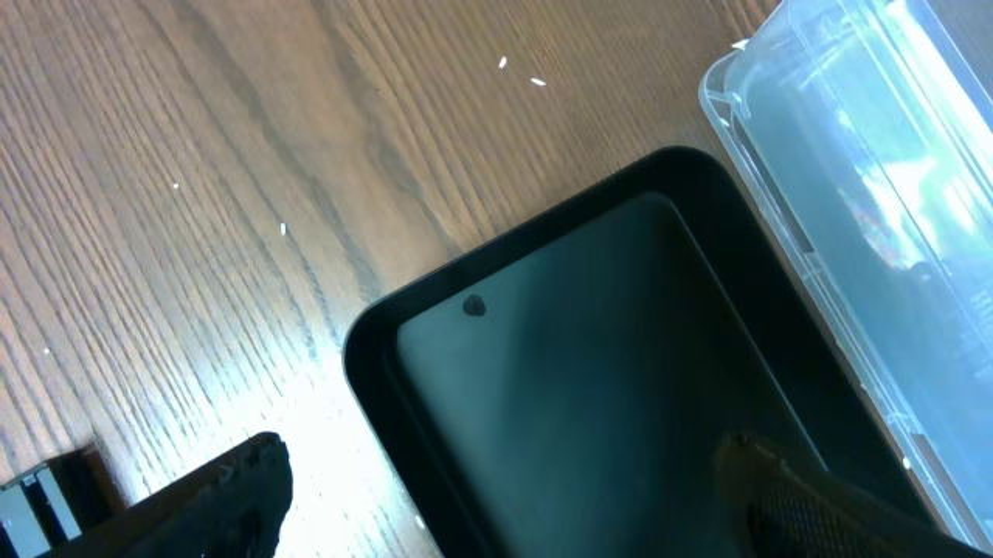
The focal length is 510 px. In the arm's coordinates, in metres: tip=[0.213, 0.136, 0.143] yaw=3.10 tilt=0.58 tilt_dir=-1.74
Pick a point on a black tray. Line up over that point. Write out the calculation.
Black tray: at (560, 369)
Spot straight below the gripper: (470, 385)
Gap right in the picture ≈ 0.045 m
Gap up in the picture ≈ 0.008 m
Picture right, in the arm's axes = (cos(yaw), sin(yaw)) = (cos(3.10), sin(3.10)) = (-0.999, 0.042)
Picture up, in the arm's axes = (-sin(yaw), cos(yaw)) = (-0.042, -0.999)
Move = gap right × picture right + gap up × picture up = 0.045 × (-0.999, 0.042) + 0.008 × (-0.042, -0.999) = (-0.045, -0.006) m
New position = tip + move = (0.213, 0.136) + (-0.045, -0.006) = (0.168, 0.130) m
Length of the move = √((-0.045)² + (-0.006)²) = 0.045 m
Lined up already (within 0.02 m)? 0.045 ≥ 0.02, so no
